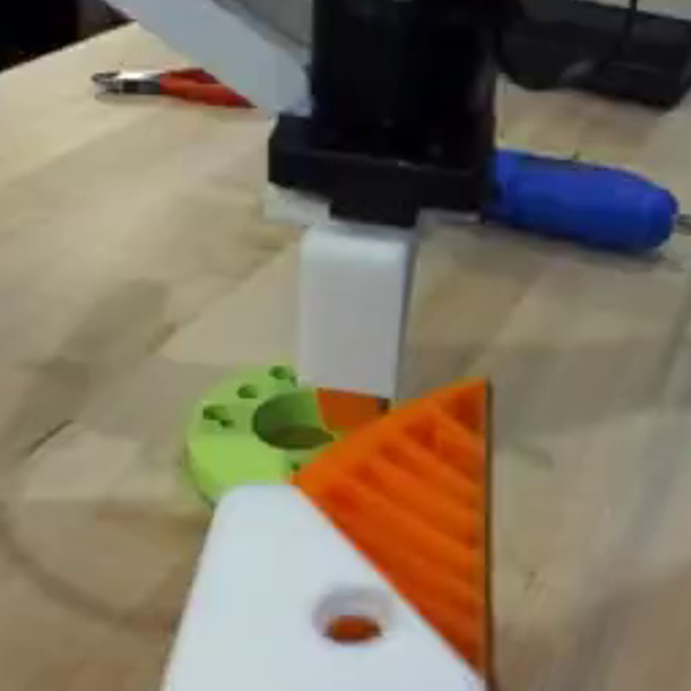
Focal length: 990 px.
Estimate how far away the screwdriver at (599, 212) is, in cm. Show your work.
Real size ≈ 4.4 cm
Opposite edges: (592, 244), (609, 170)
Apparent size = √((609 - 592)² + (244 - 170)²) = 76 px
Distance from the camera = focal length × real size / apparent size = 990 × 4.4 / 76 = 57.3 cm
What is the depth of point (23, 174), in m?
0.609
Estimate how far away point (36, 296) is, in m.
0.502
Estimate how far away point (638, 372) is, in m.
0.496
